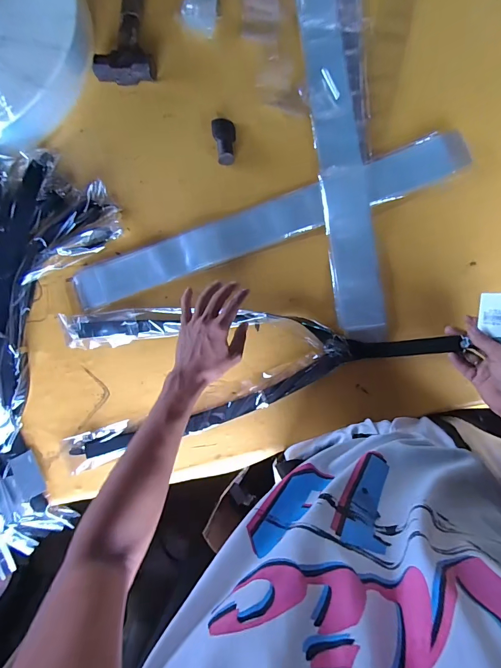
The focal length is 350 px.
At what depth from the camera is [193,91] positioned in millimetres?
603

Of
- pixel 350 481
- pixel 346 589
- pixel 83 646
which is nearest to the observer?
pixel 346 589

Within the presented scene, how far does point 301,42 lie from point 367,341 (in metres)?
0.542

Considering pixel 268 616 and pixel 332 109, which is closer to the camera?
pixel 268 616

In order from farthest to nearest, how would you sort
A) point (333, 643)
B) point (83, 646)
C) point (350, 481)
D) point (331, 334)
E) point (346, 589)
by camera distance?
point (331, 334) > point (350, 481) > point (83, 646) > point (346, 589) > point (333, 643)

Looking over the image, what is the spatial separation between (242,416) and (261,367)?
0.086 m

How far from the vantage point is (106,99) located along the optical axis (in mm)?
603

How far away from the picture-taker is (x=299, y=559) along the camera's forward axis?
9.04 inches

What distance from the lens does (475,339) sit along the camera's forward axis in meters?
0.493

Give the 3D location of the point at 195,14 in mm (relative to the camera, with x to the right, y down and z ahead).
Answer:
(-96, -556, 605)

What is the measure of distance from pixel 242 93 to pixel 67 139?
1.019ft

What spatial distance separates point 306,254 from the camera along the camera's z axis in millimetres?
576

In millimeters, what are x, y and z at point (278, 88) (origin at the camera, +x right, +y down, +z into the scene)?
(47, -416, 589)

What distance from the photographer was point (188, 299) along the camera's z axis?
52.5cm

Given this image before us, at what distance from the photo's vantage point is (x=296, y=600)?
205 millimetres

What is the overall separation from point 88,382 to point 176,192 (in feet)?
1.172

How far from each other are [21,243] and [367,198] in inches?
22.85

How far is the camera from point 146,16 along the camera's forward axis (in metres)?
0.610

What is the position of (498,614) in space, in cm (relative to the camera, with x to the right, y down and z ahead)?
(13.0, 14.6, 18.1)

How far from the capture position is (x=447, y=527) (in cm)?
29.0

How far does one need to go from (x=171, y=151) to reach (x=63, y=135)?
7.37 inches

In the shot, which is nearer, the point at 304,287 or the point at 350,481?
the point at 350,481

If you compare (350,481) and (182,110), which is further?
(182,110)
